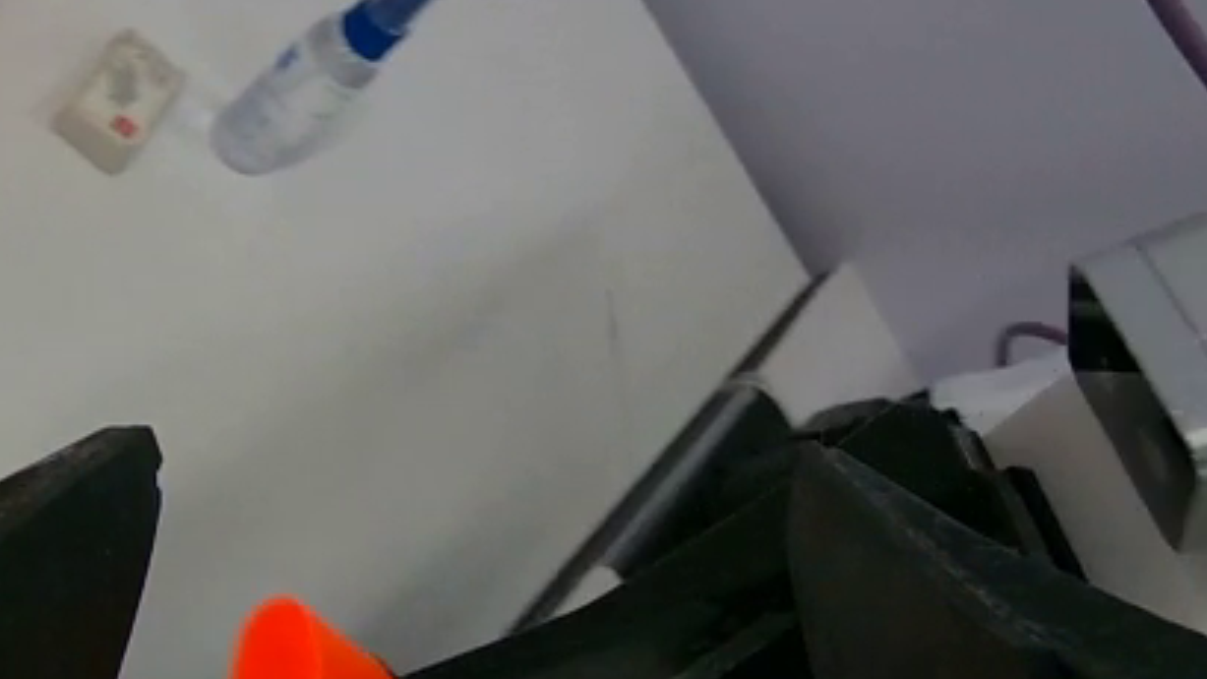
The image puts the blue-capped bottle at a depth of 46.4 centimetres.
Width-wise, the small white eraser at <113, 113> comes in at 3.1 centimetres.
